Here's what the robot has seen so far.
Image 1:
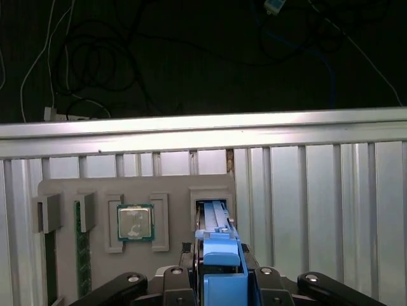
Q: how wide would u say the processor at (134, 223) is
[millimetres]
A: 36 mm
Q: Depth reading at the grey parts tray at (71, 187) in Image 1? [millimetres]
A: 260 mm
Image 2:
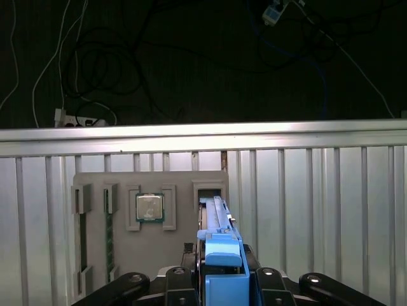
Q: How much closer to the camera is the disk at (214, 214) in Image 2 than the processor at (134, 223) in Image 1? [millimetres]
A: 45 mm
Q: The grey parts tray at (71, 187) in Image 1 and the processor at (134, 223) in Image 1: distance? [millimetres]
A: 78 mm
